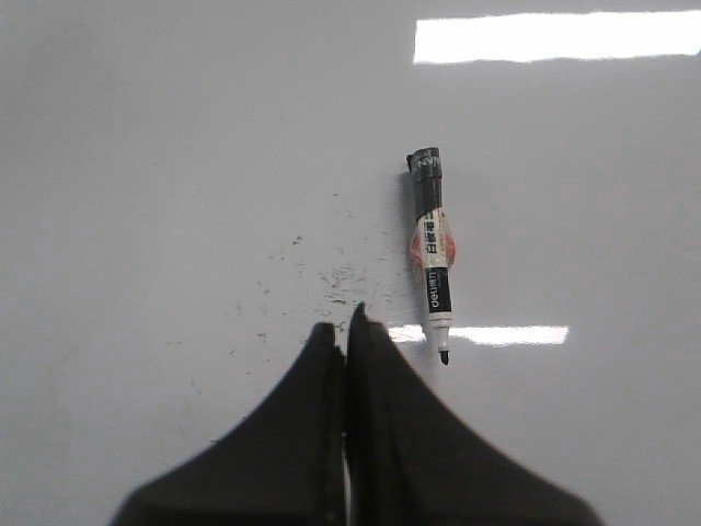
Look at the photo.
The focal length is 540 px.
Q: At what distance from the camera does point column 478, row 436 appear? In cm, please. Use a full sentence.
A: The camera sees point column 478, row 436 at a depth of 7.7 cm.
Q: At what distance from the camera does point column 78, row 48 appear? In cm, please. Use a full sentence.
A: The camera sees point column 78, row 48 at a depth of 40.0 cm.
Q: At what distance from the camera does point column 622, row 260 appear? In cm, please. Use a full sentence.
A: The camera sees point column 622, row 260 at a depth of 36.0 cm.
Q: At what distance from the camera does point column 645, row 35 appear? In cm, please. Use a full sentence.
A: The camera sees point column 645, row 35 at a depth of 39.9 cm.
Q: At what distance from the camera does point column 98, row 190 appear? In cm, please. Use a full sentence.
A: The camera sees point column 98, row 190 at a depth of 37.5 cm.
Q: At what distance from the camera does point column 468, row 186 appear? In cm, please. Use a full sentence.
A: The camera sees point column 468, row 186 at a depth of 37.3 cm.
